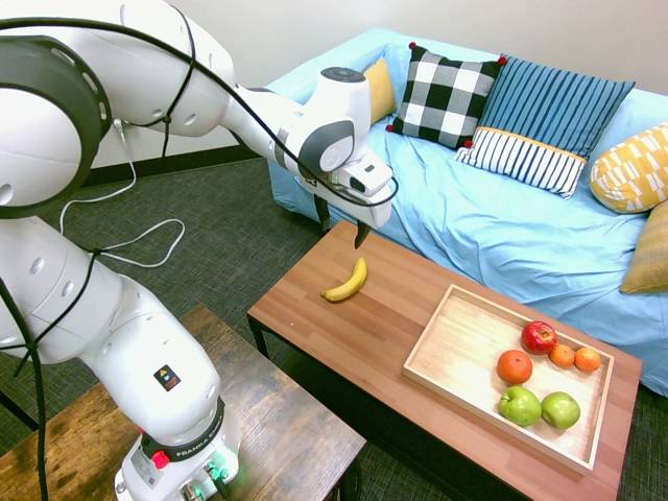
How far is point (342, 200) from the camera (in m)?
0.796
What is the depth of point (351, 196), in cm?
77.2
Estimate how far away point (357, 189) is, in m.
0.731
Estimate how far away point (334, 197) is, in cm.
80.8
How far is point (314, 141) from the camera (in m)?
0.593
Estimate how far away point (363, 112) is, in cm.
64.8
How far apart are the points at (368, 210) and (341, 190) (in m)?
0.066
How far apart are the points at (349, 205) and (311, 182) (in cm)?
9.7
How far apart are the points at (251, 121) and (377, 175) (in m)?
0.225
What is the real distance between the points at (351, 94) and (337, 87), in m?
0.022
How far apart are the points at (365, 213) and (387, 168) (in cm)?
9.2
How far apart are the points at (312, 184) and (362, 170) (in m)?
0.150
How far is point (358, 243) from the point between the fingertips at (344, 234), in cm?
4.9
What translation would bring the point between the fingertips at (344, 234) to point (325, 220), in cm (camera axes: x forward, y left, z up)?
-0.1, 4.2, 2.9
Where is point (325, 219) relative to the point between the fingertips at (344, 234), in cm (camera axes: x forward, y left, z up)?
-0.4, 4.2, 3.1
